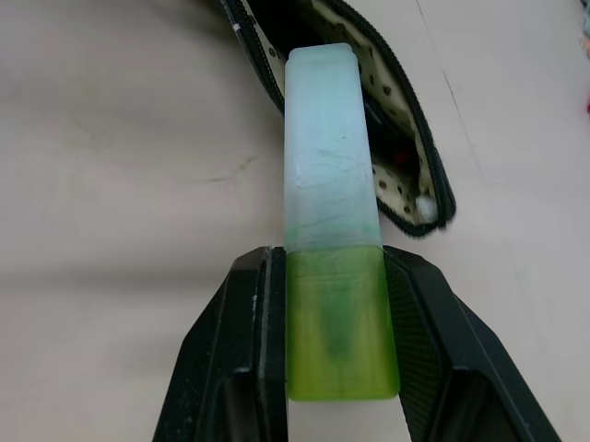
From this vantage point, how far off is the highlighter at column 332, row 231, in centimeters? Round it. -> 9
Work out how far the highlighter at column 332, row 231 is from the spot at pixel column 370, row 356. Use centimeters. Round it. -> 3
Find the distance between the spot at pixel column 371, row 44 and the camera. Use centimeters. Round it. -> 15
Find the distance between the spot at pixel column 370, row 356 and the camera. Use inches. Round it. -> 3
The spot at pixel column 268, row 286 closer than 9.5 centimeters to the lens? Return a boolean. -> true
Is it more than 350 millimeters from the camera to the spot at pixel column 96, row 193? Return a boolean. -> false
